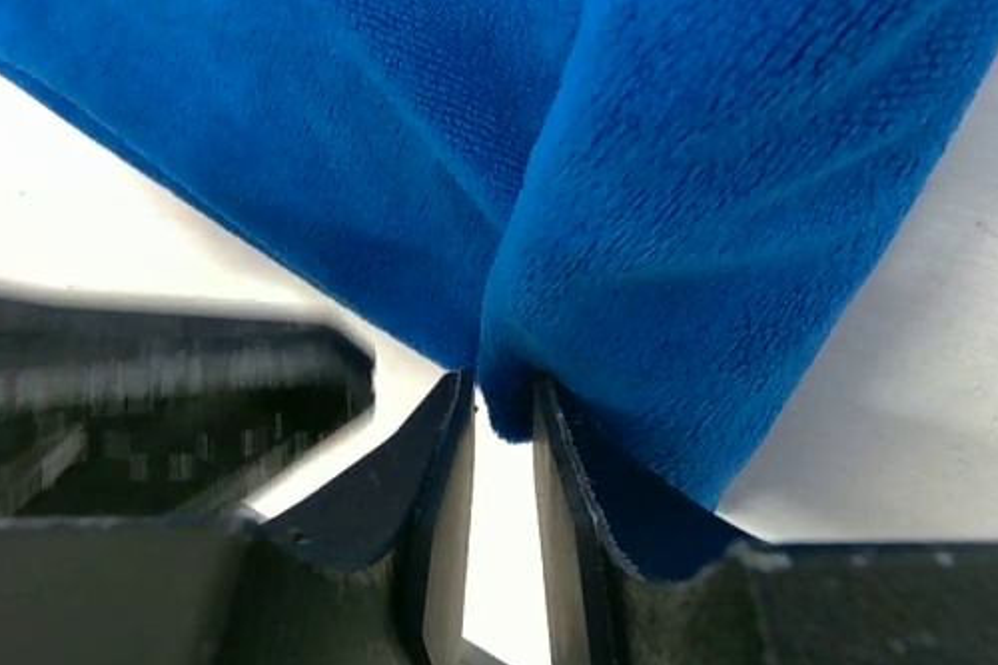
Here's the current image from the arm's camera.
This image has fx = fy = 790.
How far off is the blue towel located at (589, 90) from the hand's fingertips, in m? 0.068 m.
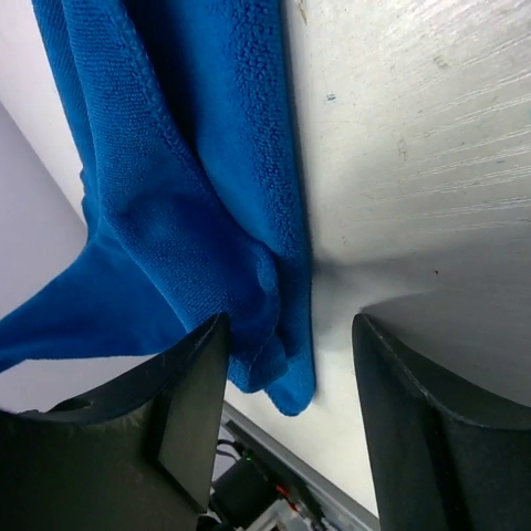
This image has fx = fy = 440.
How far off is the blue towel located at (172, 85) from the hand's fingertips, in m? 0.085 m.
